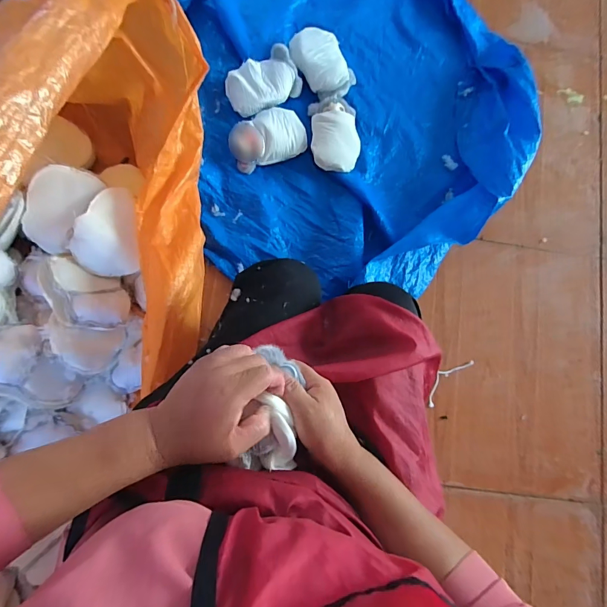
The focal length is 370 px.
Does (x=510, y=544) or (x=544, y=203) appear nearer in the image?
(x=510, y=544)

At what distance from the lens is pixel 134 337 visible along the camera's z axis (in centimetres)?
77.7

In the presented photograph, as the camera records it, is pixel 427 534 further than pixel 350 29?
No

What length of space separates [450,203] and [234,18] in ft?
2.336

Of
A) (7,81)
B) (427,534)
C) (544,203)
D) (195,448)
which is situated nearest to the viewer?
(195,448)

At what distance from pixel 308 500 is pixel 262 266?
352mm

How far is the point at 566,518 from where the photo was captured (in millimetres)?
846

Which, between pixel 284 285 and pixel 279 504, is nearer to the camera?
pixel 279 504

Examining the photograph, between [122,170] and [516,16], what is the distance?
114.0 cm

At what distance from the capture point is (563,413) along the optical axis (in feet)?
2.899

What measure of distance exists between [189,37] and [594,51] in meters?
1.103

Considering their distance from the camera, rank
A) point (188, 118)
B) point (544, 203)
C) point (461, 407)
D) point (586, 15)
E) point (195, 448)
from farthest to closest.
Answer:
point (586, 15) → point (544, 203) → point (461, 407) → point (188, 118) → point (195, 448)

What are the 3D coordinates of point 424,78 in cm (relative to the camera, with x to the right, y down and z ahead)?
(32.1, -59.7, 98.3)

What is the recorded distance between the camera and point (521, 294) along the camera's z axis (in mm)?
917

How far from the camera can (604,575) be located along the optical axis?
0.832 metres

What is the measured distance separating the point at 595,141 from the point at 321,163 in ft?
2.468

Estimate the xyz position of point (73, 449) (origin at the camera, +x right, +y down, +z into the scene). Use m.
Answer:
(-0.184, 0.117, 0.288)

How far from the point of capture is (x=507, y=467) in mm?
858

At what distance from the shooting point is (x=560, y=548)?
0.837 m

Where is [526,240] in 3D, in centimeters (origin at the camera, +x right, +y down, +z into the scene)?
(57.0, -16.0, 94.8)

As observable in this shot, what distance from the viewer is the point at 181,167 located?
76.7 centimetres

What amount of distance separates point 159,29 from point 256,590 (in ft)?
2.808

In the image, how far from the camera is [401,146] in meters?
0.928
